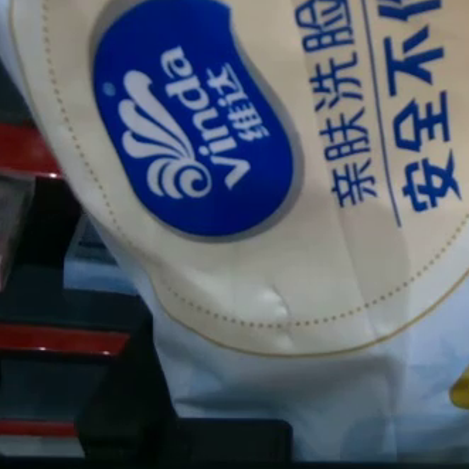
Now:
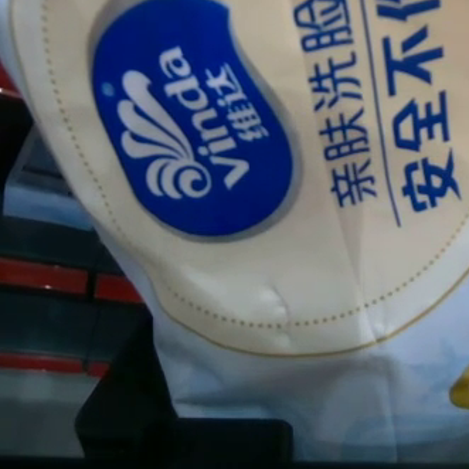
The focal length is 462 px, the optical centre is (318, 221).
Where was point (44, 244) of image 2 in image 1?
[100, 312]
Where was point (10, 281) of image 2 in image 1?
[72, 349]
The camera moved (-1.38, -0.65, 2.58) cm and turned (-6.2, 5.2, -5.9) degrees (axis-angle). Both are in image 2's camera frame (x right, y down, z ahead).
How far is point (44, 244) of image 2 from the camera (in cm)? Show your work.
In image 1: (100, 312)
Lens distortion: small
With the camera's turn undone = (100, 312) rotated by (6.2, -5.2, 5.9) degrees = (44, 238)
Shift in y = 238 - 244 = -6 px, too small to triangulate
Depth: about 65.0 cm
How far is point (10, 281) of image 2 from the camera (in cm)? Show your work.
In image 1: (72, 349)
Lens distortion: small
With the camera's turn undone = (72, 349) rotated by (6.2, -5.2, 5.9) degrees = (11, 273)
Shift in y = 273 - 281 = -8 px, too small to triangulate
Depth: about 64.5 cm
